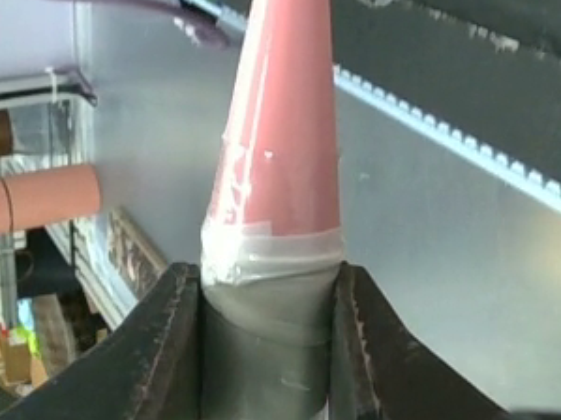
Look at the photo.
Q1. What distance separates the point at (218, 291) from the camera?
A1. 0.126 m

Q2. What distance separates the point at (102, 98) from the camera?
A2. 0.884 m

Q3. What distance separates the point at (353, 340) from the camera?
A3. 0.097 m

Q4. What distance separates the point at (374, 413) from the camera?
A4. 0.075 m

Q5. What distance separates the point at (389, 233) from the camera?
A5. 0.491 m

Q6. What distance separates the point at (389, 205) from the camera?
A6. 0.485 m

